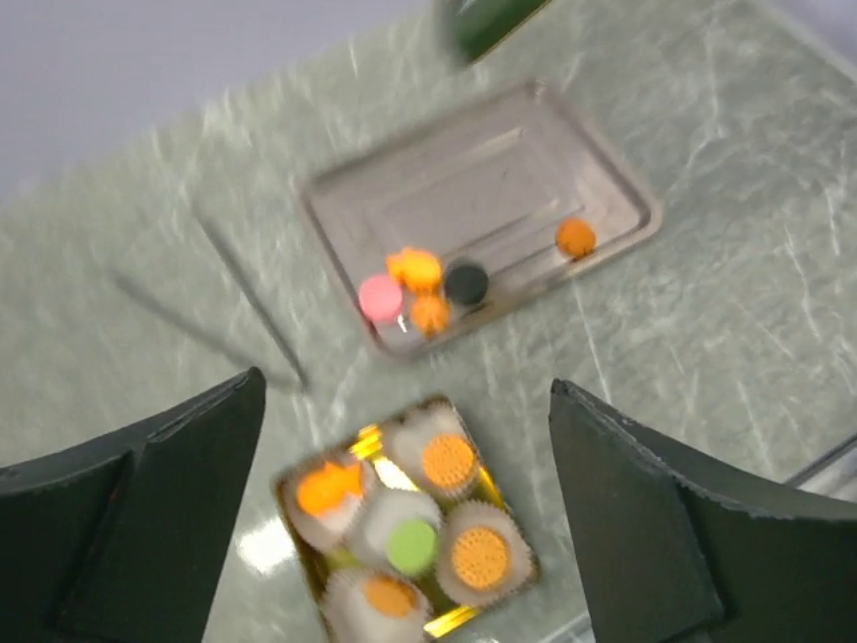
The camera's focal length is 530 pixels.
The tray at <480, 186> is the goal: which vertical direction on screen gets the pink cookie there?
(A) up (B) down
(A) up
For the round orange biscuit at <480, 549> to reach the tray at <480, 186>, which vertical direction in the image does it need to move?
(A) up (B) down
(A) up
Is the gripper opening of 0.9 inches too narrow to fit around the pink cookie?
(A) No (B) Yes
(B) Yes
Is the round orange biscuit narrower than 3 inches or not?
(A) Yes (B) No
(A) Yes
